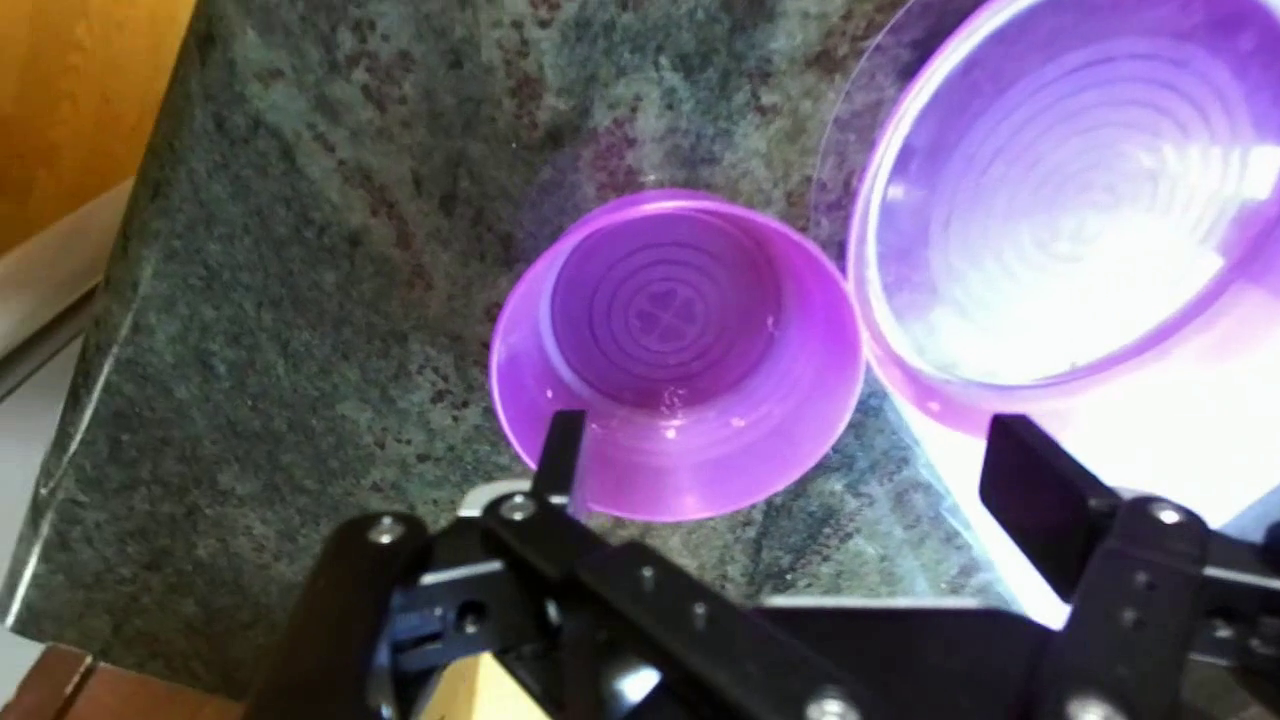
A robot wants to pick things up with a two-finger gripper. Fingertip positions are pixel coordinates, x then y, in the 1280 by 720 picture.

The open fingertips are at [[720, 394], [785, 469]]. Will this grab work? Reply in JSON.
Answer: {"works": true}

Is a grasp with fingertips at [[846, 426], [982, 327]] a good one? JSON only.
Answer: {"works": false, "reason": "misses"}

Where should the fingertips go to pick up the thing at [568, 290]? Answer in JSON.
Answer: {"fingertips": [[743, 307], [879, 213]]}

